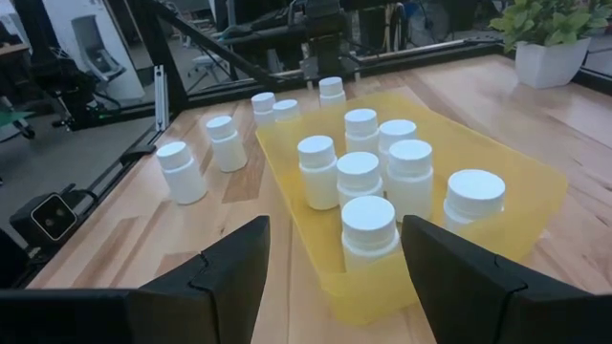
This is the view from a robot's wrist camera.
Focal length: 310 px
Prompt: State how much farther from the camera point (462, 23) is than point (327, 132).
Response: 114.5 inches

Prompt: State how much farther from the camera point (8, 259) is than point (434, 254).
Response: 9.8 inches

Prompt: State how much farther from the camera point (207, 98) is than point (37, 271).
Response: 15.9 inches

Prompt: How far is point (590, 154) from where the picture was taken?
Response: 13.1 inches

